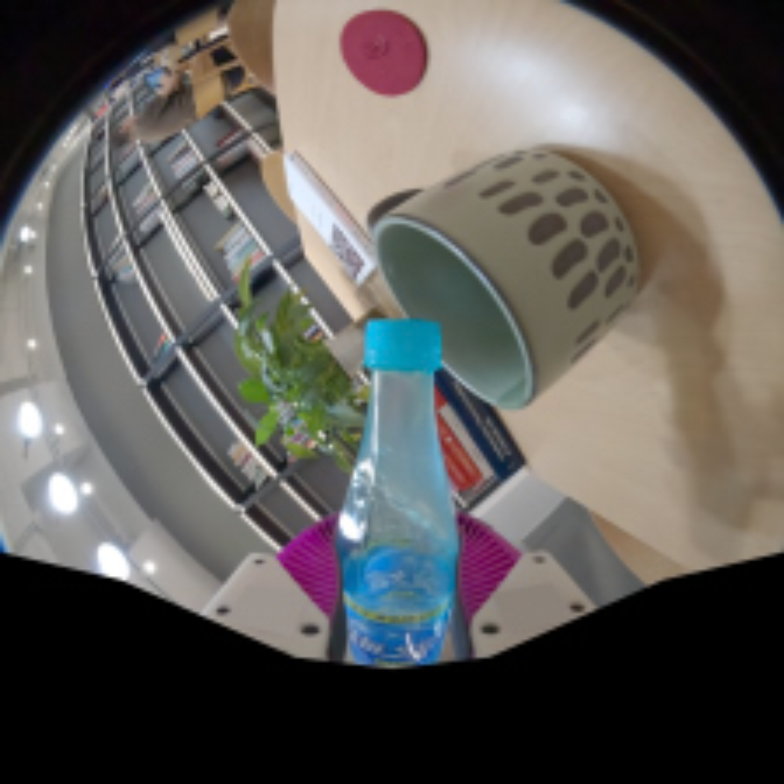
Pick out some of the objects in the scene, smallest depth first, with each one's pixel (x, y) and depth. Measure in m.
beige ceramic pot: [523, 264]; 0.081 m
book: [309, 194]; 0.392 m
book: [481, 421]; 0.438 m
wooden chair: [274, 180]; 0.670 m
book: [162, 344]; 1.610 m
gray bookshelf: [166, 292]; 1.717 m

